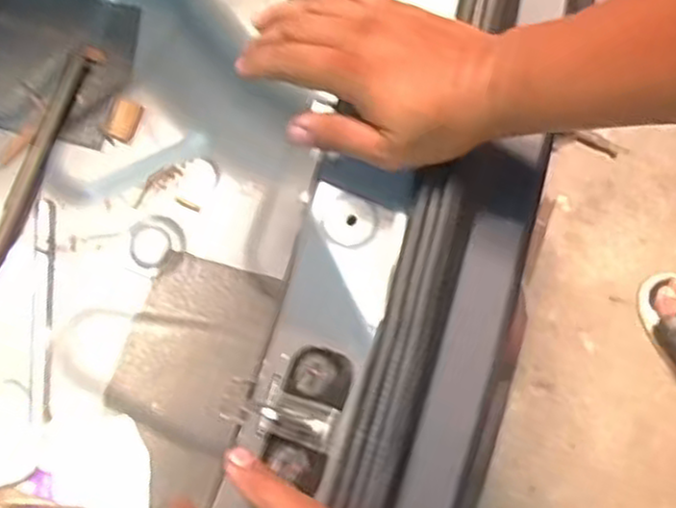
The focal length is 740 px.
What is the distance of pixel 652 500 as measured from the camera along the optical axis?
3.523ft

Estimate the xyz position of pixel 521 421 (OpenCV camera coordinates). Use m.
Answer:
(0.269, 0.246, 1.092)

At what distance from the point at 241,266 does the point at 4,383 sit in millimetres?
236

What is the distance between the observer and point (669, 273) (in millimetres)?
1120

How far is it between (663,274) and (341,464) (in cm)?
82.9

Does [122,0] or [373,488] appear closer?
[373,488]

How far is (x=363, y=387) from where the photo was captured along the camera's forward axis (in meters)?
0.474

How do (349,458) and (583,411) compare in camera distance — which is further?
(583,411)

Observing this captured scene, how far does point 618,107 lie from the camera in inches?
15.67

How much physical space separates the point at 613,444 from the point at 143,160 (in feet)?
2.581

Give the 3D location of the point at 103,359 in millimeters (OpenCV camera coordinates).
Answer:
(-213, 96, 677)

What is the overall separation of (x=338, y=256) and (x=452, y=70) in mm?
140

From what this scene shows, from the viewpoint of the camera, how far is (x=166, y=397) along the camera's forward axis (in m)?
0.657

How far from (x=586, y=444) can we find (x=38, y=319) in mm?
784

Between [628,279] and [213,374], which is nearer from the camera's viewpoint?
[213,374]

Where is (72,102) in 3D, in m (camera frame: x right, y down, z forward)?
(-0.257, -0.147, 0.720)

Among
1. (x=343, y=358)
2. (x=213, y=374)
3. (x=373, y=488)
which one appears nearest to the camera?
(x=373, y=488)

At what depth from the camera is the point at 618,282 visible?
3.701 feet

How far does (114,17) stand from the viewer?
713 millimetres

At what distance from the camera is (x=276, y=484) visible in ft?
1.399

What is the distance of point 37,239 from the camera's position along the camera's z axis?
69.5 cm

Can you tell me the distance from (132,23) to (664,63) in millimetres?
513

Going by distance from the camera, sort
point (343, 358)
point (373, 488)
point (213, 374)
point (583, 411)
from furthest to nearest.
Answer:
point (583, 411) → point (213, 374) → point (343, 358) → point (373, 488)
